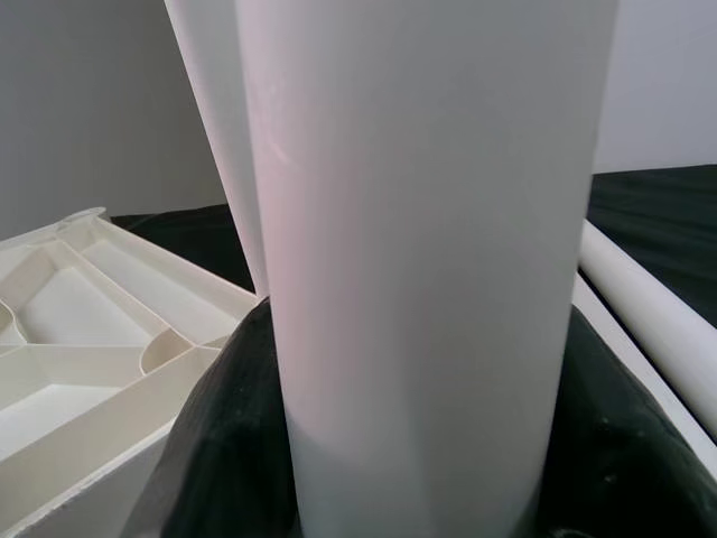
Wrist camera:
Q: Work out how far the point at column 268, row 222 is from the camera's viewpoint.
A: 5.9 cm
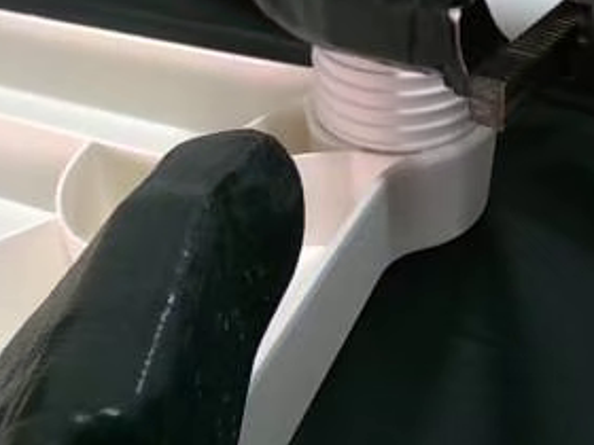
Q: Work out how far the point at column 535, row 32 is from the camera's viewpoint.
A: 19.0 cm
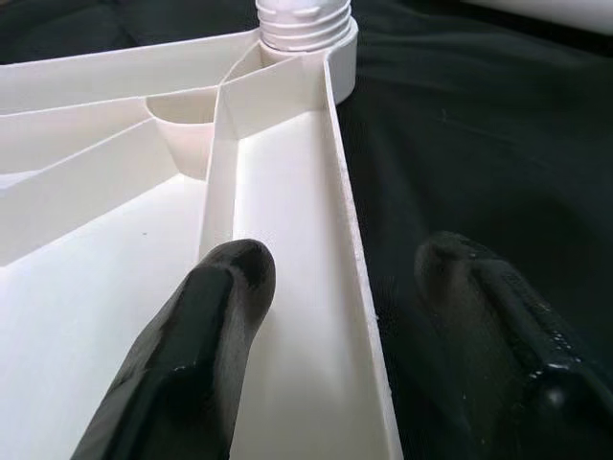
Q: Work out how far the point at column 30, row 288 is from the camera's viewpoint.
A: 17.9 cm
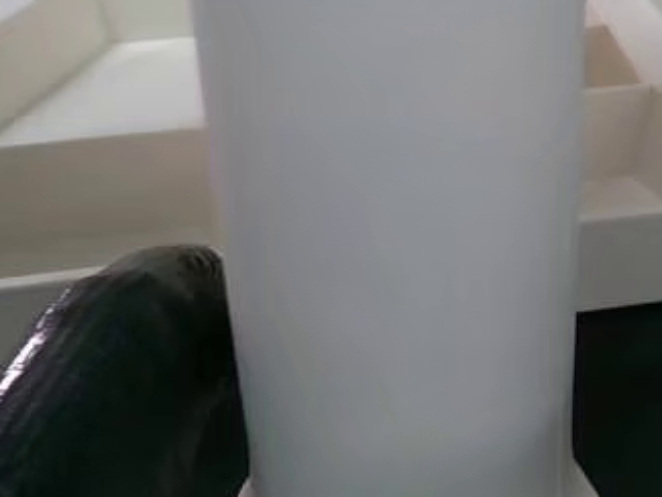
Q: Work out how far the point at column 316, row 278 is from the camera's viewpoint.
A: 7.5 cm
